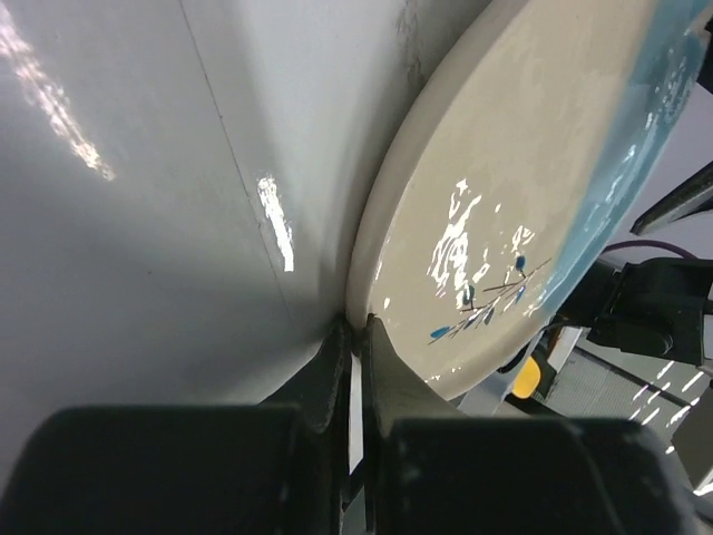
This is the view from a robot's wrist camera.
the surface at x=433, y=165 further than 6.5 centimetres from cam
(yes/no)
yes
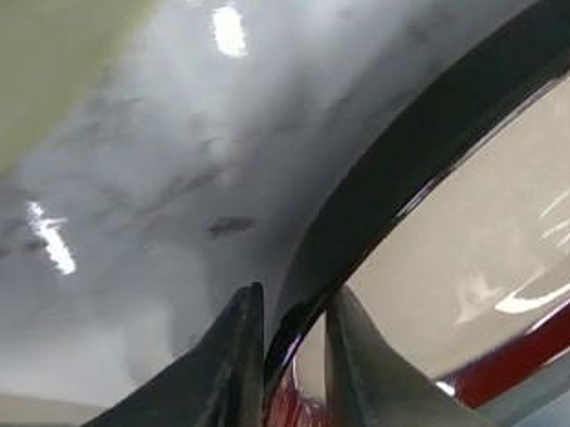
the surface at x=312, y=310 further than 20 centimetres from cam
(yes/no)
no
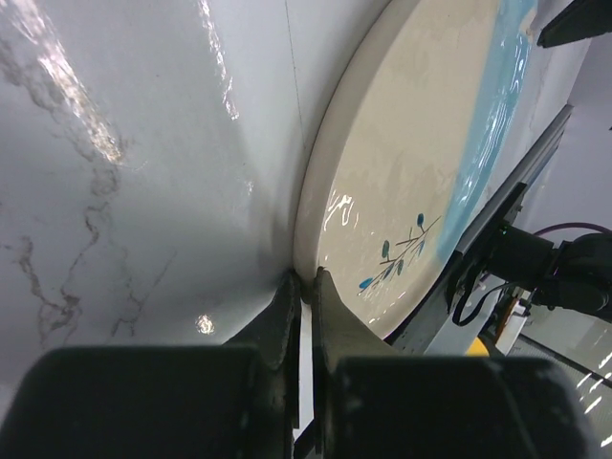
the surface at x=216, y=23 further than 10 centimetres from cam
(yes/no)
no
